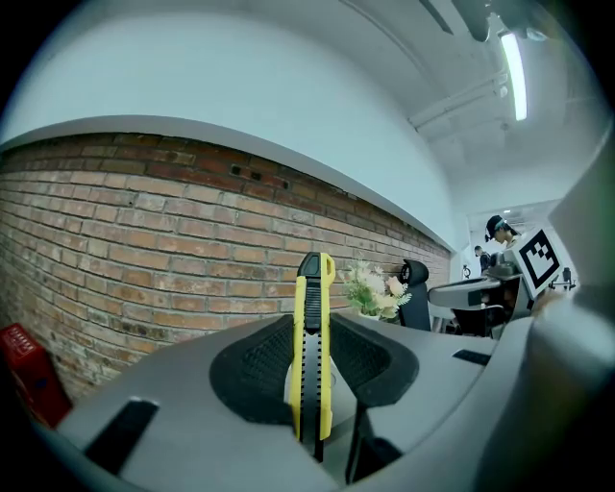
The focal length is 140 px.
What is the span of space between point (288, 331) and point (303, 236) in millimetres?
478

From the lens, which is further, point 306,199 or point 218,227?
point 306,199

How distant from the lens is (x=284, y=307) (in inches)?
19.86

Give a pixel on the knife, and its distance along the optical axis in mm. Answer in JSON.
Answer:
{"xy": [311, 356], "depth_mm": 97}

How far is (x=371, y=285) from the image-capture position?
1.095 feet

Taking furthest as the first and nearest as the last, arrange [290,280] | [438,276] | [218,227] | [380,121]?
[438,276] → [380,121] → [290,280] → [218,227]

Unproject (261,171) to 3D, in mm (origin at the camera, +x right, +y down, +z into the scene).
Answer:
(-176, -278, 497)

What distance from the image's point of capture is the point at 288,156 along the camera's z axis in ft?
1.448

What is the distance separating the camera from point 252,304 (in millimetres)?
449

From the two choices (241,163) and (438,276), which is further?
(438,276)

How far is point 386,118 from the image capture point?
800 millimetres

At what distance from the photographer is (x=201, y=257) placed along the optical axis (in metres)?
0.386

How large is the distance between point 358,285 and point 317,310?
0.868 feet

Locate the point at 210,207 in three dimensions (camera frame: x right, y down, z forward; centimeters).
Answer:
(-31.4, -12.3, 40.8)

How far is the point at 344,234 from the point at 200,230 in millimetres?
581

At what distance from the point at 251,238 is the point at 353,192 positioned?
49.6 centimetres

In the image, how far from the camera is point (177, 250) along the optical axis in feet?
1.147

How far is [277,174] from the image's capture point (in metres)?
0.527
